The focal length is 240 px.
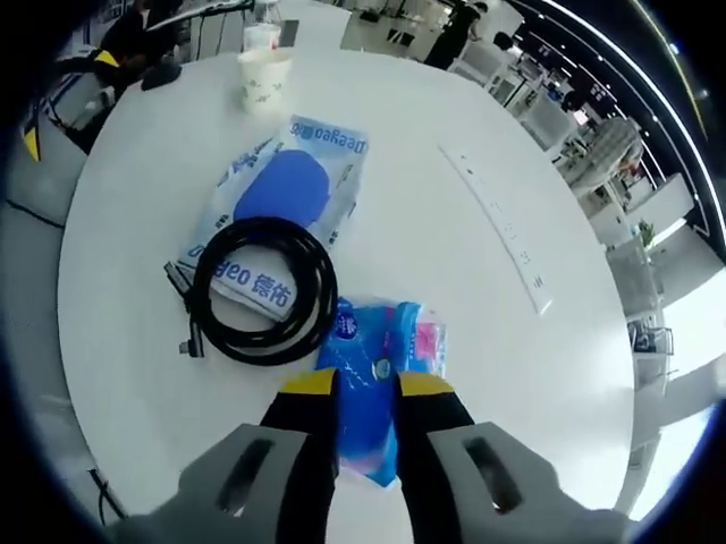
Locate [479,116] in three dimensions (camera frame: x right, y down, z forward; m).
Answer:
(0.295, -0.395, 0.485)

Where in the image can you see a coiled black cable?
[267, 289]

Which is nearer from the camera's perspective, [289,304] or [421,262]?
[289,304]

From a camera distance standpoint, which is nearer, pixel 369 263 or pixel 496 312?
pixel 369 263

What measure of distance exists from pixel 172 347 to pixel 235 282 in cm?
7.8

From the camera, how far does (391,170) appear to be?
27.2 centimetres

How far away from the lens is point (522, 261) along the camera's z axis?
290mm

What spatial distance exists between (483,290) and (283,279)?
0.676ft

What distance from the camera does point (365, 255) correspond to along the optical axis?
0.705 ft

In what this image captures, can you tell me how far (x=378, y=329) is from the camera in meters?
0.169

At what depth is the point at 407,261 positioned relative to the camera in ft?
0.742

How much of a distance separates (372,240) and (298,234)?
0.073 metres

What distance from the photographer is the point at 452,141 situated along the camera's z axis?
35.8cm

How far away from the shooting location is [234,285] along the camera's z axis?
0.152 m

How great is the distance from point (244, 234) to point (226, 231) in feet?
0.048

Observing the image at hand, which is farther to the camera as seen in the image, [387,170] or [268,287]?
[387,170]

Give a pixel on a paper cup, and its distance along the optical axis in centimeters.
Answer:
[261,79], 19.6 centimeters

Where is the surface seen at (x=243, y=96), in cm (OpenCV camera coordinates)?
(-15.8, -21.9, 22.0)

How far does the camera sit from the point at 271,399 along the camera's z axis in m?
0.144
